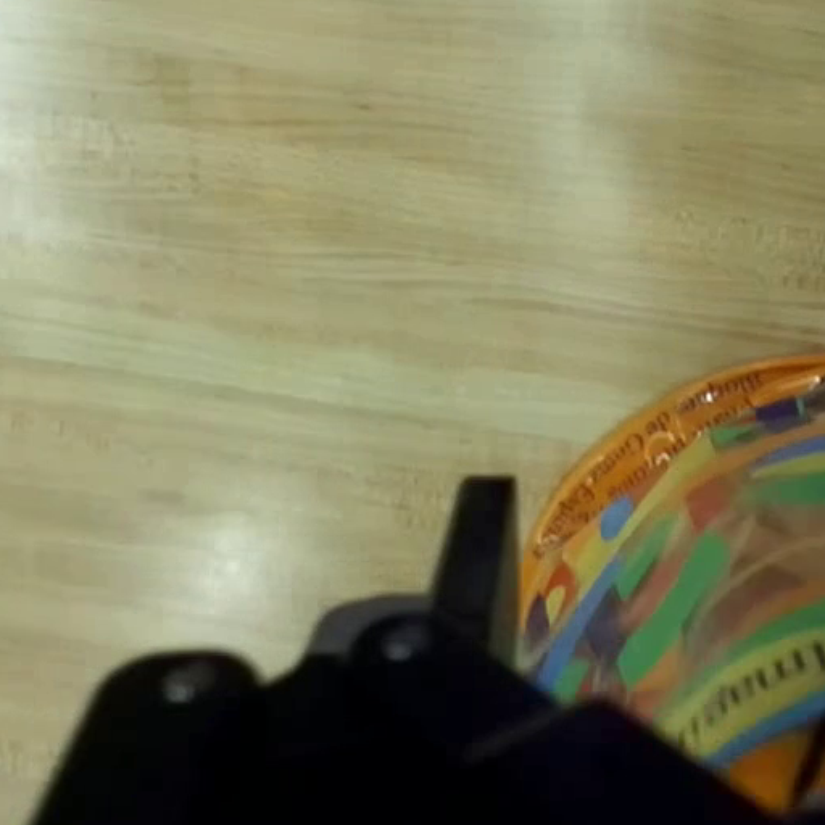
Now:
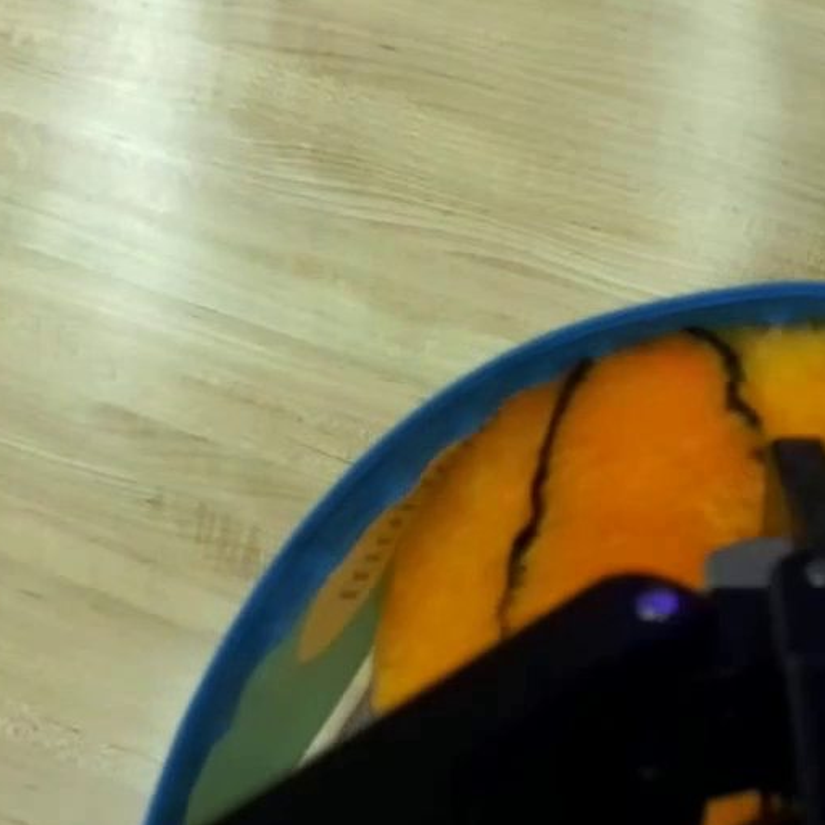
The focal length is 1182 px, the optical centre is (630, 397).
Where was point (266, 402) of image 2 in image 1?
[311, 466]
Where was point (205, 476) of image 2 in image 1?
[265, 542]
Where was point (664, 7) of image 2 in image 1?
[643, 28]
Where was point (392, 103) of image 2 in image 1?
[378, 163]
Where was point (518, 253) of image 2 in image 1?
[534, 293]
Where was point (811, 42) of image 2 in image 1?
[797, 45]
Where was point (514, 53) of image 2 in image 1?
[496, 96]
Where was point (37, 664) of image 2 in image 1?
hidden
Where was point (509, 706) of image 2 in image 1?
on the gripper
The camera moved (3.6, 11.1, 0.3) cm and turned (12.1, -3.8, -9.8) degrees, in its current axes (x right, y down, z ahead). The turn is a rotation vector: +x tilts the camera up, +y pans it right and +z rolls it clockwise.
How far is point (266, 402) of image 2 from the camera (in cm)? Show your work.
Same point in image 1: (311, 466)
Lens distortion: small
Without the rotation = (311, 466) rotated by (-12.1, 3.8, 9.8) degrees = (357, 669)
Disparity in y = 669 - 402 = 267 px
Pixels from centre = 669 - 397 = 272 px
Depth = (focal length * move down - pixels from centre * move ahead) / disparity = (1182 * 11.1 - 272 * 0.3) / 267 = (13120.2 - 81.6) / 267 = 13038.6 / 267 = 48.8 cm
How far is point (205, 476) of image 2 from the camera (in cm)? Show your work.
Same point in image 1: (265, 542)
Lens distortion: small
Without the rotation = (265, 542) rotated by (-12.1, 3.8, 9.8) degrees = (294, 739)
Disparity in y = 739 - 476 = 263 px
Pixels from centre = 739 - 397 = 342 px
Depth = (focal length * move down - pixels from centre * move ahead) / disparity = (1182 * 11.1 - 342 * 0.3) / 263 = (13120.2 - 102.6) / 263 = 13017.6 / 263 = 49.5 cm
